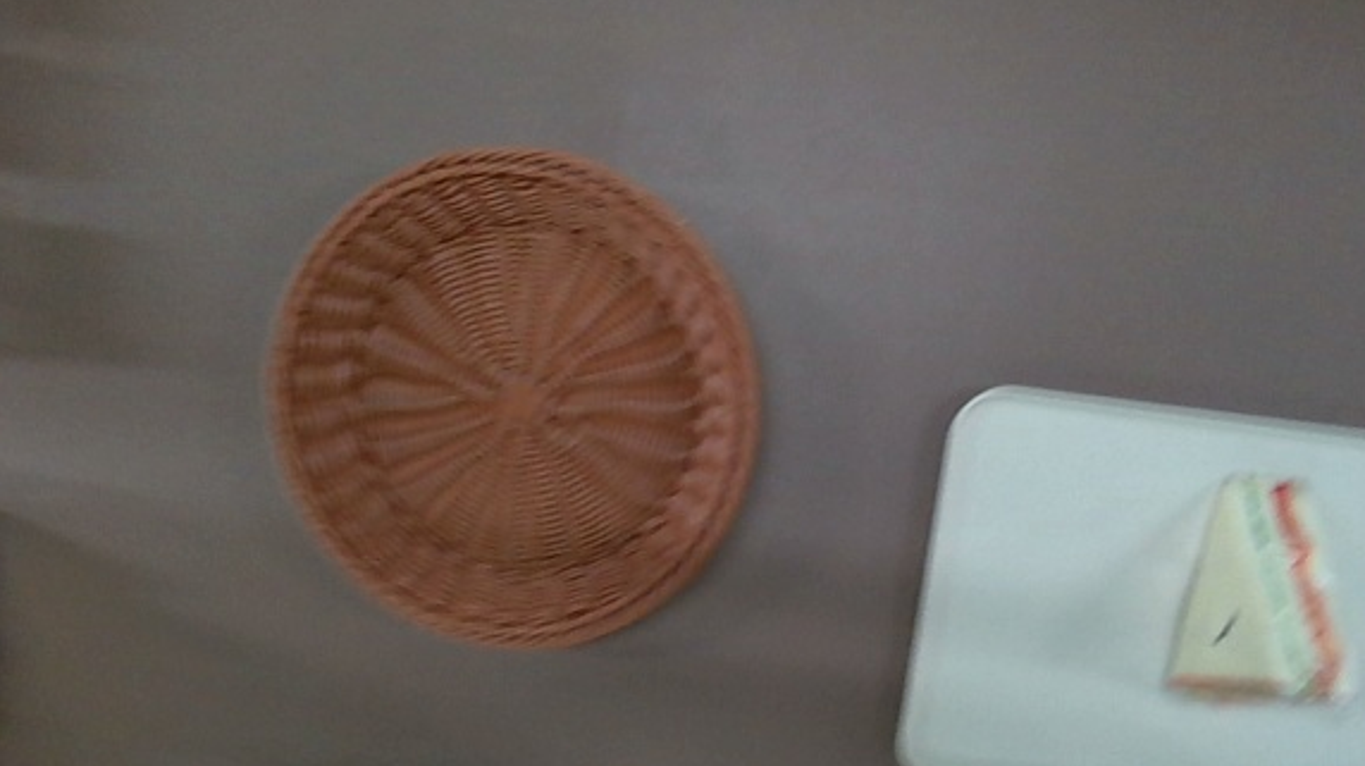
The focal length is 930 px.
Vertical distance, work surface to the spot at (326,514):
47 millimeters
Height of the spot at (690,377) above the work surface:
16 millimeters
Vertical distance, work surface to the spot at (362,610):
0 millimeters
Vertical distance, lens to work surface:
590 millimeters
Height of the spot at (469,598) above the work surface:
34 millimeters
